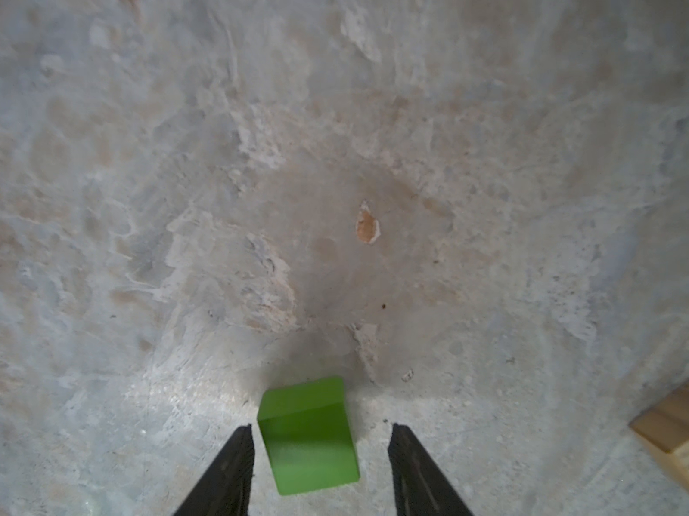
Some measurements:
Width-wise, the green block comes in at 2.8 cm.
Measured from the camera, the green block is 9.4 cm away.
